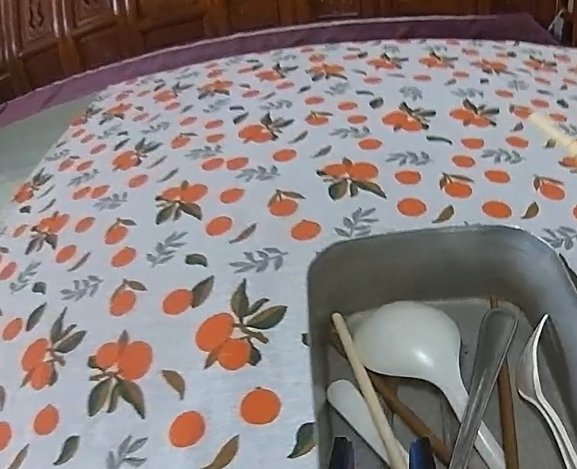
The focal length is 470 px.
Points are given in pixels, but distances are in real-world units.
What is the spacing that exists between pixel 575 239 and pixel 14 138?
76.0 cm

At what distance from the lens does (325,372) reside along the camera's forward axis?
22.0 cm

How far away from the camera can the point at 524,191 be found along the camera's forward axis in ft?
1.067

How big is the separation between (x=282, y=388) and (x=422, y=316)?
8.1 cm

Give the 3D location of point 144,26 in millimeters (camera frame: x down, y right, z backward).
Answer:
(-626, -444, -1251)

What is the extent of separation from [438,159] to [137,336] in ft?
0.874

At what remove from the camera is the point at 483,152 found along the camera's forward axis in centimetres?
37.2

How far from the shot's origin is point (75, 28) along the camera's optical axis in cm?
126.6

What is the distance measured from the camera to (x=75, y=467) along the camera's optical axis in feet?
0.707

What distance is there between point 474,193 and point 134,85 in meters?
0.548

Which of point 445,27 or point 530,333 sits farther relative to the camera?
point 445,27

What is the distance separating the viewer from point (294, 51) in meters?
0.646

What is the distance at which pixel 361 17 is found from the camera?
1.187 metres

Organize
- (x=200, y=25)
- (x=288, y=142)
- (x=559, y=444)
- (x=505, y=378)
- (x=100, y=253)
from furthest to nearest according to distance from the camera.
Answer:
(x=200, y=25), (x=288, y=142), (x=100, y=253), (x=505, y=378), (x=559, y=444)

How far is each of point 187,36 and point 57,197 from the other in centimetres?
96.6

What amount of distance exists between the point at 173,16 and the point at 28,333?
117.2cm

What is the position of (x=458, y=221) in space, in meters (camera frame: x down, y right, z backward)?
(-0.012, 0.116, -0.309)

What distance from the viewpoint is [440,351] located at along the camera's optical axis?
20.8 cm

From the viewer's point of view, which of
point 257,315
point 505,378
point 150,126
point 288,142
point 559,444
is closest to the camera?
point 559,444

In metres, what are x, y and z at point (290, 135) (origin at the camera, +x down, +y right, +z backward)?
(-0.093, -0.001, -0.437)

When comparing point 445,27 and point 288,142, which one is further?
point 445,27

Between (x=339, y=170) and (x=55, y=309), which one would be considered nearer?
(x=55, y=309)

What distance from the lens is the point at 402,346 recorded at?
8.39 inches
